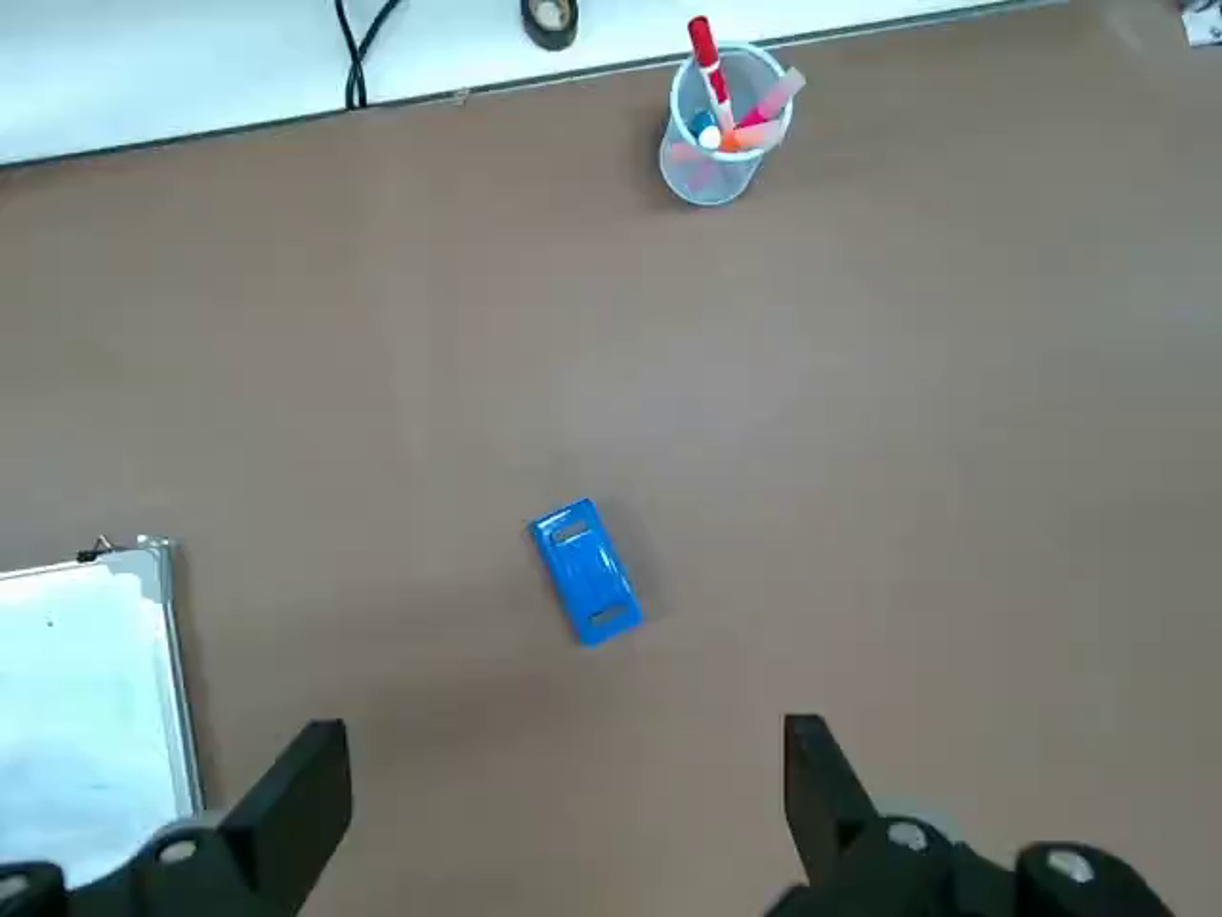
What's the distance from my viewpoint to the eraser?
The eraser sits about 58 centimeters away.
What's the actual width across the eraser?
That'd be about 5 centimeters.
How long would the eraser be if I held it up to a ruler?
Maybe 11 centimeters.
